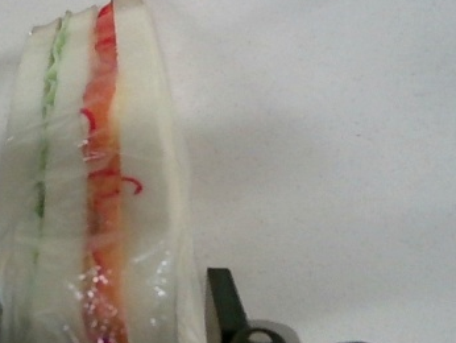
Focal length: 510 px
| fingertips to the cream tray near 361,63 along approach axis | 1.7 inches |
| the cream tray near 361,63 vert. offset from the tool axis, wrist cam | 2.7 inches up |
| side shift to align with the cream tray near 361,63 | 3.6 inches to the right |
